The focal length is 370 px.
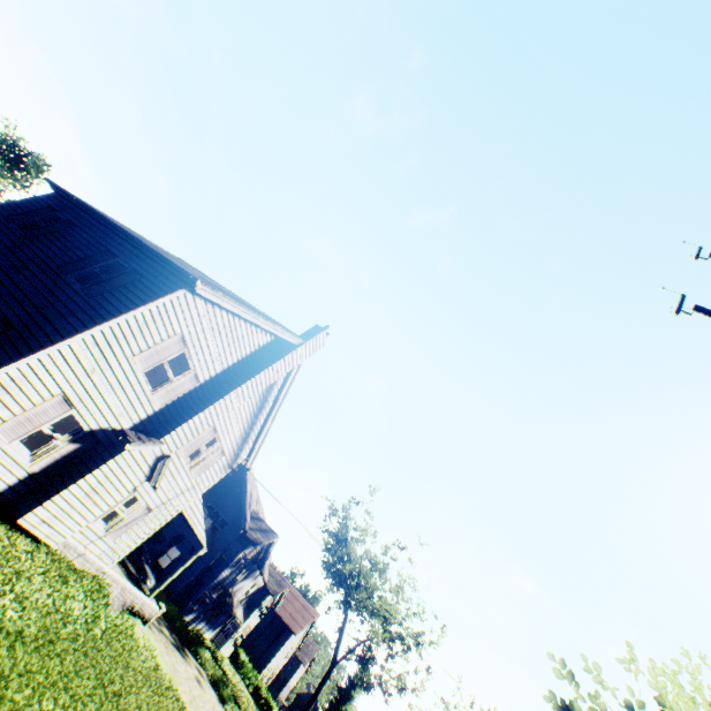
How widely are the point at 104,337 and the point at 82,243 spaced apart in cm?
515

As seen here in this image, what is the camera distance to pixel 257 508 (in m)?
37.7

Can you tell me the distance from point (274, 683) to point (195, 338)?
7935 centimetres

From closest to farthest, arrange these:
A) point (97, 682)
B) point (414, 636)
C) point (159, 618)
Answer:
point (97, 682), point (159, 618), point (414, 636)

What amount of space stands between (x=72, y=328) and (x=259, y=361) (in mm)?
6932

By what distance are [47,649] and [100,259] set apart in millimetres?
10956

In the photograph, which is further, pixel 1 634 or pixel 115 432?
pixel 115 432

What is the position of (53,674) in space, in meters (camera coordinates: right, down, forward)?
(-7.12, 7.50, 8.51)

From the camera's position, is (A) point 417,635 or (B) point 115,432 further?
(A) point 417,635

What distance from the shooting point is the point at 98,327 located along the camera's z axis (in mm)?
9728

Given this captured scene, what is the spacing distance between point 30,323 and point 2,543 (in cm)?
586

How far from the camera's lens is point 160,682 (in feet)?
50.3

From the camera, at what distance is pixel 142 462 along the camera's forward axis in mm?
12435

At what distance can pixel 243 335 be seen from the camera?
14.1 m

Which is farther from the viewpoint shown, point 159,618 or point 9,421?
point 159,618

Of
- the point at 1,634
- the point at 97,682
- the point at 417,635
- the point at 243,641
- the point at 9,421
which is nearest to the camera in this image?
the point at 1,634

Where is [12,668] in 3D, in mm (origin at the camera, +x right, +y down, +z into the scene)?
(-7008, 6381, 7367)

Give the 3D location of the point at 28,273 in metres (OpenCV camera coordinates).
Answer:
(-10.14, -2.52, 11.29)

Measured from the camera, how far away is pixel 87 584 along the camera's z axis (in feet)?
42.7

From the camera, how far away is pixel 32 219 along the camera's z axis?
13.9m

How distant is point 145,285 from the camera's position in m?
11.2

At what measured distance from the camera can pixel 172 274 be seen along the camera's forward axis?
461 inches

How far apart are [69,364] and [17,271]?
446 centimetres
